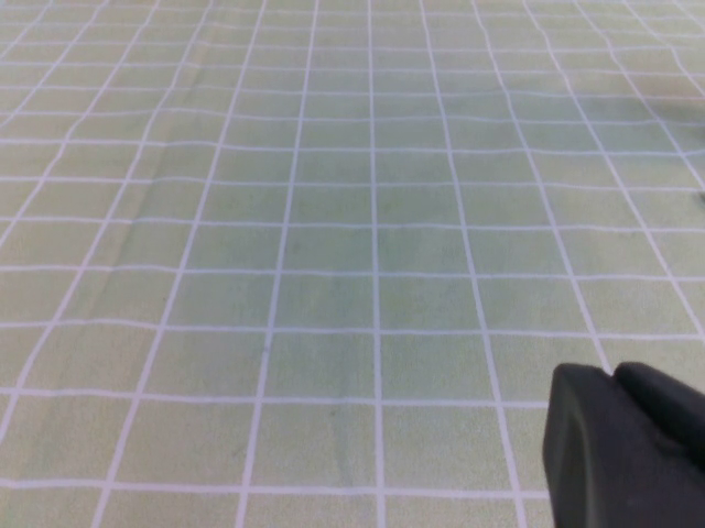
Query: What's the as-the-crow-flies distance from pixel (600, 394) to pixel (90, 274) (meters)?
Result: ~0.300 meters
Query: How much distance lies between pixel (286, 270) and pixel (657, 99), point to point (meters)?
Result: 0.281 meters
Query: Is pixel (600, 394) nearer than 0.16 meters to the camera or not? Answer yes or no.
Result: Yes.
